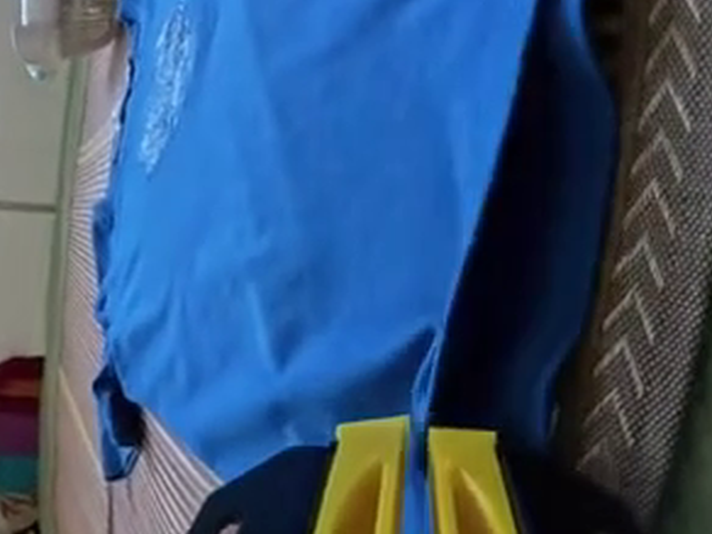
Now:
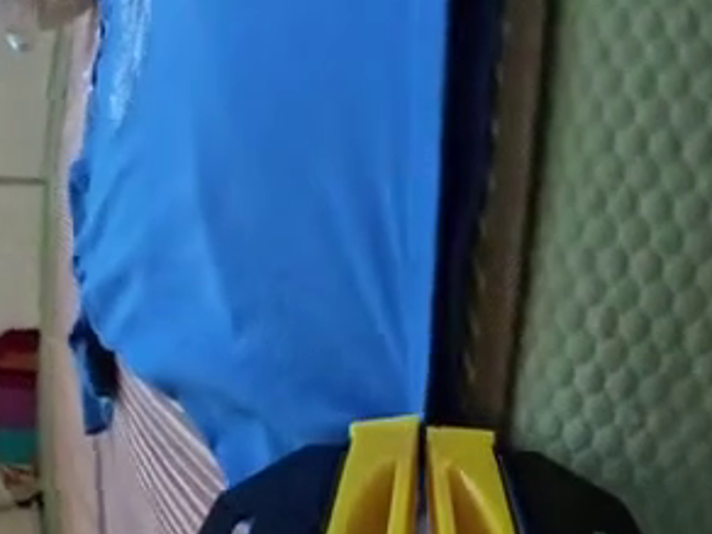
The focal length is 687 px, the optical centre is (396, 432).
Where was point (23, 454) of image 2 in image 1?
[21, 484]
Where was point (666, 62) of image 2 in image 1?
out of view
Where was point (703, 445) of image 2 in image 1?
out of view
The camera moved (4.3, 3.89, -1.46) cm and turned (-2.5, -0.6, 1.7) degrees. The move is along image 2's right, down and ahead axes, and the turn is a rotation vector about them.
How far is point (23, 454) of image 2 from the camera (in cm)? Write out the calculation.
Same point in image 1: (21, 484)
Lens distortion: too large to triangulate
Depth by eye: about 221.3 cm
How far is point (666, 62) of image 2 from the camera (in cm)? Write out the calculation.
Same point in image 1: out of view, so can't triangulate
Depth by eye: about 16.6 cm
